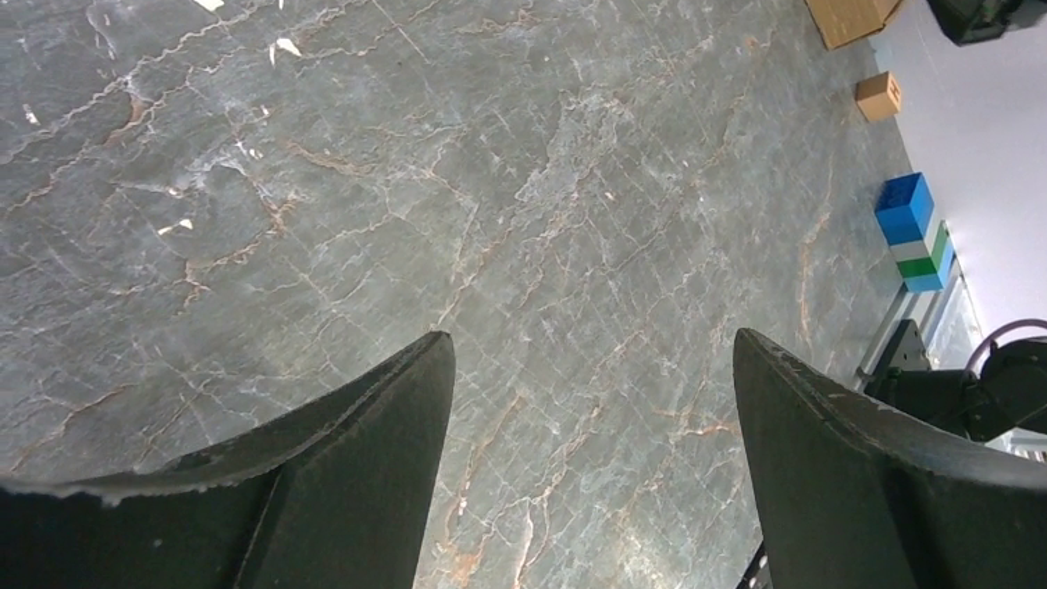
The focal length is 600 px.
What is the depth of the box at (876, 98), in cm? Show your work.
Real size: about 4.0 cm
Edges: (858, 106), (900, 89)
Size in the image = sqrt((900 - 858)^2 + (106 - 89)^2) = 45 px
Depth = focal length * real size / size in the image = 600 * 4.0 / 45 = 53.3 cm
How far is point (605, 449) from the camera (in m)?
0.281
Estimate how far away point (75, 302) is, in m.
0.159
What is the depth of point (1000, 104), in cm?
61.0
